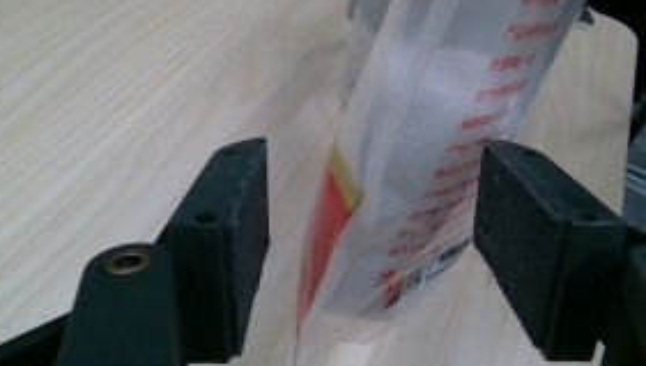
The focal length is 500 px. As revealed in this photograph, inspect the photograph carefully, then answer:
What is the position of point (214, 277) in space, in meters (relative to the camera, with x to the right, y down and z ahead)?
(-0.017, 0.015, 0.079)

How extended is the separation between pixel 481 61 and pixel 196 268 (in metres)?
0.081

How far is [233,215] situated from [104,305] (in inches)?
0.91

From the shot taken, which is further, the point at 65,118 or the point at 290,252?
the point at 65,118

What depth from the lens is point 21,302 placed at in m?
0.220

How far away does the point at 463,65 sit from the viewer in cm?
11.6

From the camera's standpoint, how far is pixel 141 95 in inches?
12.11

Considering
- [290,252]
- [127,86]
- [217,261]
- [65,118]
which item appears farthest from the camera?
[127,86]

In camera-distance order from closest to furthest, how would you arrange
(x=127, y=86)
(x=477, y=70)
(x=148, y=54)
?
(x=477, y=70) < (x=127, y=86) < (x=148, y=54)

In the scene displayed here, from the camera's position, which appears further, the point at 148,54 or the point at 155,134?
the point at 148,54

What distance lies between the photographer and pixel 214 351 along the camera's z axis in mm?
84

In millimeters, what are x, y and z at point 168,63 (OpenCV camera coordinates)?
(-100, -78, 329)

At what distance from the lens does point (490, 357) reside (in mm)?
234

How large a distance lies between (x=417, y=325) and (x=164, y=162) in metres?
0.160

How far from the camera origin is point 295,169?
0.947 ft

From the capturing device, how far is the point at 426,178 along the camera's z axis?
0.430 ft

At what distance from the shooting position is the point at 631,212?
115.1cm

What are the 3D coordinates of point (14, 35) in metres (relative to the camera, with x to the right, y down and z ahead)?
(-0.197, -0.094, 0.325)

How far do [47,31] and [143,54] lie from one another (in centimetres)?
6.5

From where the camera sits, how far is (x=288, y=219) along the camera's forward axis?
0.873 ft

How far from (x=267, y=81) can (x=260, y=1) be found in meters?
0.095

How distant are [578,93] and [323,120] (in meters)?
0.208

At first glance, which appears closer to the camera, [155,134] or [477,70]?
[477,70]
